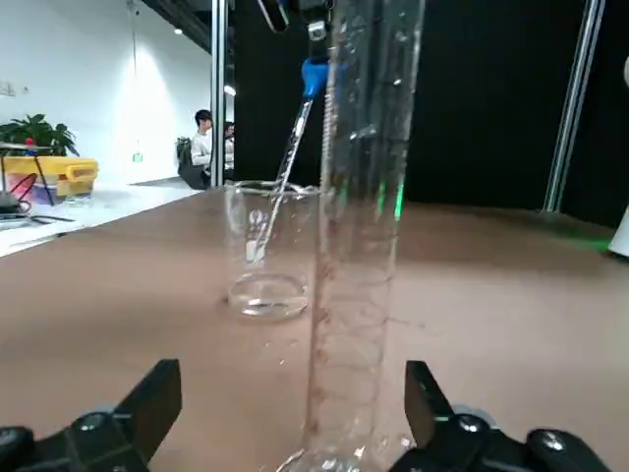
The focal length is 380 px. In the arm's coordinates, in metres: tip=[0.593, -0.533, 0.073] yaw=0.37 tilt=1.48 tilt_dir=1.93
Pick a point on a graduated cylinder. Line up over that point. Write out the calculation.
Graduated cylinder: at (360, 226)
Spot straight below the gripper: below the picture
Offset right in the picture ≈ 0.021 m
Offset up in the picture ≈ -0.007 m (measured in the arm's xy plane; from this camera angle, the point appears above the landing spot)
Picture right, in the arm's axes = (cos(yaw), sin(yaw)) = (cos(0.37), sin(0.37)) = (0.932, 0.362)
Picture up, in the arm's axes = (-sin(yaw), cos(yaw)) = (-0.362, 0.932)
Move = offset right × picture right + offset up × picture up = 0.021 × (0.932, 0.362) + (-0.007) × (-0.362, 0.932) = (0.022, 0.001) m
Target = tip + move = (0.593, -0.533) + (0.022, 0.001) = (0.615, -0.532) m
Length of the move = √(0.022² + 0.001²) = 0.022 m
Already lined up (within 0.02 m)? 0.022 ≥ 0.02, so no
